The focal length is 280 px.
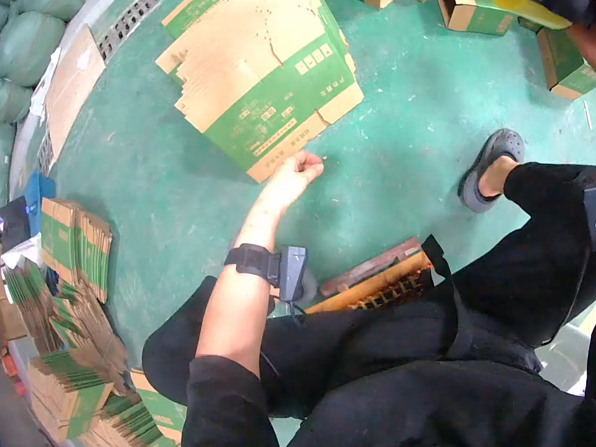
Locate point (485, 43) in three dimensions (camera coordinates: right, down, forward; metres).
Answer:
(0.552, -0.564, 0.564)

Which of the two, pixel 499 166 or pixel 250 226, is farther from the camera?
pixel 499 166

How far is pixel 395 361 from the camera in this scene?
28.2 cm

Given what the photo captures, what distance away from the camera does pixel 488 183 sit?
1.602 feet

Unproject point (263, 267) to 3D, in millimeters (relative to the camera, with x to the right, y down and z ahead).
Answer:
(-41, 51, 321)

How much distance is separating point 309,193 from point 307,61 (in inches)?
12.56

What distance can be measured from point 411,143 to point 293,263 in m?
0.477

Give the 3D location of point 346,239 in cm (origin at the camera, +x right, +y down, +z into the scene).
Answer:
(11.9, 4.1, 67.4)

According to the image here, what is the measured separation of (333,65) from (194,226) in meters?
0.581

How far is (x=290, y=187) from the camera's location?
0.366 meters

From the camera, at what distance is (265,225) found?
1.096 feet

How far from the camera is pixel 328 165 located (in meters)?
0.671

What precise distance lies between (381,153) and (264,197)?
0.404m

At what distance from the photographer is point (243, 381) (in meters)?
0.236

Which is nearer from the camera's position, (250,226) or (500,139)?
(250,226)

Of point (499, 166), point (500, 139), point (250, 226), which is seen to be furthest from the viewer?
point (500, 139)

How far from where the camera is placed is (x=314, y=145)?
0.676 meters

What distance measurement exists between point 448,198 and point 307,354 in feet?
1.652

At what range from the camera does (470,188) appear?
536 mm

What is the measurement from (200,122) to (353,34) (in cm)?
49.9

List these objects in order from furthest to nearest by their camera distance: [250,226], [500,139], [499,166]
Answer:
[500,139] → [499,166] → [250,226]

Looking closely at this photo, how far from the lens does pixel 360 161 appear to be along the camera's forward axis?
25.73 inches
